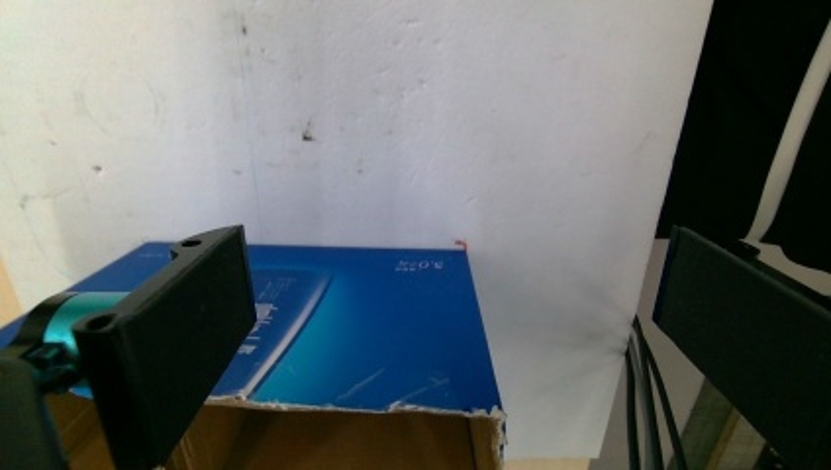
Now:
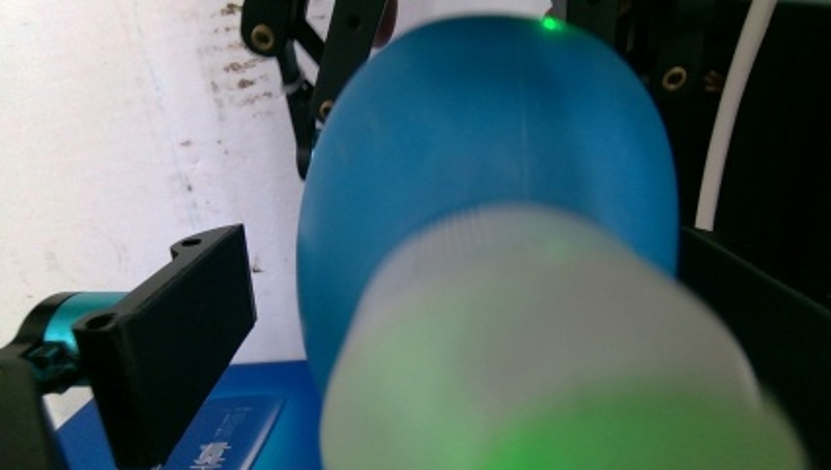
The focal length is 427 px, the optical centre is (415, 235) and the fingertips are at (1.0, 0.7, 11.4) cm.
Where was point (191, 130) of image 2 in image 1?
out of view
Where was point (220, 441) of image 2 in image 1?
[265, 303]
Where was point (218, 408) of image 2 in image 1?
[260, 277]
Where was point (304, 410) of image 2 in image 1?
[355, 286]
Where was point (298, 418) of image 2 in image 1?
[348, 292]
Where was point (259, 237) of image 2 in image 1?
[316, 99]
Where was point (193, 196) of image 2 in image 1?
[247, 41]
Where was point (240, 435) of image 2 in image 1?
[287, 300]
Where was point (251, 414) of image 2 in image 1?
[296, 284]
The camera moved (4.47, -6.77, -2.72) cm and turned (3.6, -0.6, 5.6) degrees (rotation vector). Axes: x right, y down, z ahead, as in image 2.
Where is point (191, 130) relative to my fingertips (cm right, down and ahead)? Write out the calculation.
Same point in image 1: out of view, so can't triangulate
Depth by eye ~ 29.1 cm
Right of the camera ~ -15.5 cm
Down from the camera ~ -7.2 cm
Offset = (right, down, depth) - fingertips = (-15.5, -7.2, 29.1) - (1.0, 0.7, 11.4) = (-16.5, -7.9, 17.7) cm
Between the fingers? no
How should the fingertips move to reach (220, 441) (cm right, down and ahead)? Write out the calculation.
Same point in image 1: (265, 303)
Lens distortion: small
With the camera's turn undone = (265, 303) rotated by (-3.6, 0.6, -5.6) degrees = (277, 345)
Parallax in y = 345 - 441 = -96 px
Pixels from centre = 345 - 235 = 110 px
Depth = (focal length * move down - pixels from centre * move ahead) / parallax = (427 * (-6.77) - 110 * (-2.72)) / (-96) = (-2890.79 - (-299.2)) / (-96) = -2591.59 / (-96) = 27.0 cm
Right of the camera ~ -12.5 cm
Down from the camera ~ 13.2 cm
Offset = (right, down, depth) - fingertips = (-12.5, 13.2, 27.0) - (1.0, 0.7, 11.4) = (-13.5, 12.5, 15.6) cm
Between the fingers? no
